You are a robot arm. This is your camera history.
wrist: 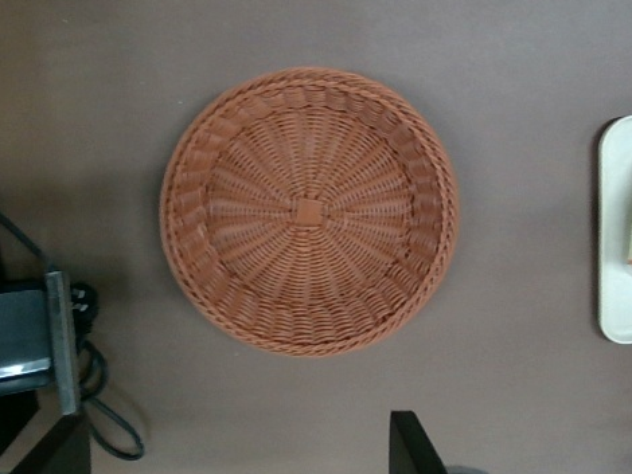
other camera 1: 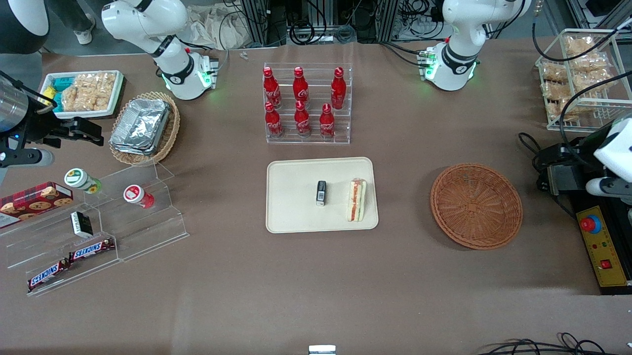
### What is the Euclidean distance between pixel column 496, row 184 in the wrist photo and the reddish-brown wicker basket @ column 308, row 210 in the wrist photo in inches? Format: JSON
{"value_in": 8.2}

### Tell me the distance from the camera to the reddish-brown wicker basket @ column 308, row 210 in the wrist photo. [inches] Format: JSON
{"value_in": 21.8}

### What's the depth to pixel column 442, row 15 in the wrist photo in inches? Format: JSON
{"value_in": 20.3}

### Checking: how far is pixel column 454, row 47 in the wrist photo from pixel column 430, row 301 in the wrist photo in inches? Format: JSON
{"value_in": 11.0}

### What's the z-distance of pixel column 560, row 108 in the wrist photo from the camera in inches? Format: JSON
{"value_in": 21.5}

